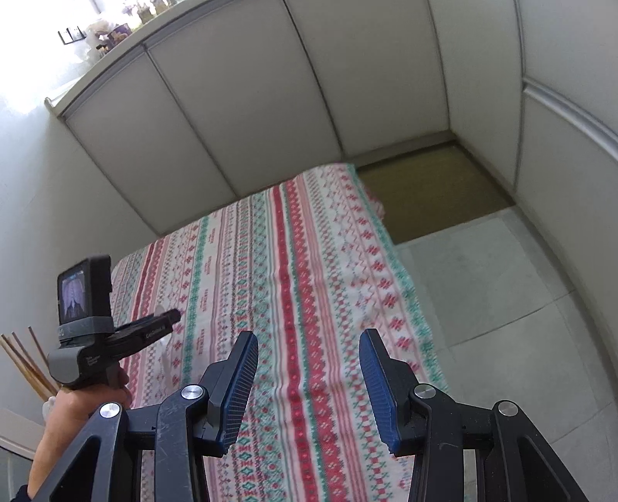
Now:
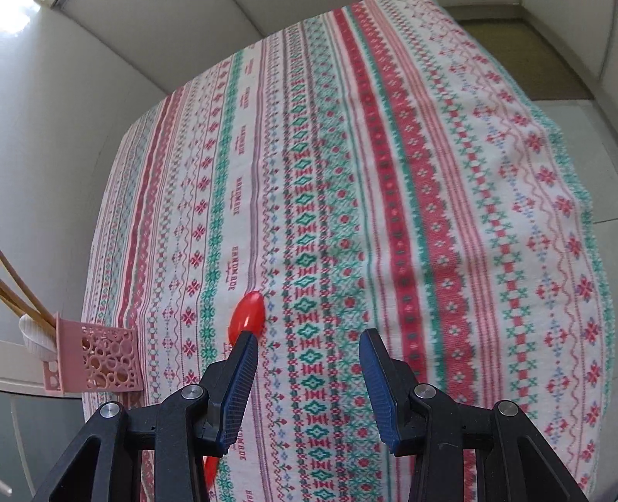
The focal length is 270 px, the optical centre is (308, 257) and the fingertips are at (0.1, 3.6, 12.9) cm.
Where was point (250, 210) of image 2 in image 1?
[210, 352]
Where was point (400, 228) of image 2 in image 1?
[295, 368]
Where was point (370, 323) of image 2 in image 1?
[276, 421]
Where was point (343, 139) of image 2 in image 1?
[267, 308]
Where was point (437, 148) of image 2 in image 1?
[322, 314]
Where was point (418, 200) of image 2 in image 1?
[307, 349]
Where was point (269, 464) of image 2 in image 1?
out of view
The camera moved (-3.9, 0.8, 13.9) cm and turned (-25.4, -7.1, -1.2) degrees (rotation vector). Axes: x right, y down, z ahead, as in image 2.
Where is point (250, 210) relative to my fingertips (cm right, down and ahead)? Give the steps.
Same point in image 1: (210, 352)
Lens distortion: too large to triangulate
Depth ≈ 22.1 cm
Right of the camera = (x - centre x) * depth / focal length = (250 - 308) * 22.1 / 270 = -4.7 cm
Down from the camera = (y - centre y) * depth / focal length = (210 - 257) * 22.1 / 270 = -3.8 cm
Offset = (right, down, depth) - fingertips = (-4.7, -3.8, 22.1) - (0.1, 3.6, 12.9) = (-4.8, -7.4, 9.2) cm
Between the fingers? no
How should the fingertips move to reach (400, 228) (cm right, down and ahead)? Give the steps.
Same point in image 1: (295, 368)
Lens distortion: too large to triangulate
Depth ≈ 16.9 cm
Right of the camera ≈ 6.0 cm
Down from the camera ≈ -1.9 cm
Offset = (right, down, depth) - fingertips = (6.0, -1.9, 16.9) - (0.1, 3.6, 12.9) = (5.9, -5.5, 4.0) cm
Between the fingers? no
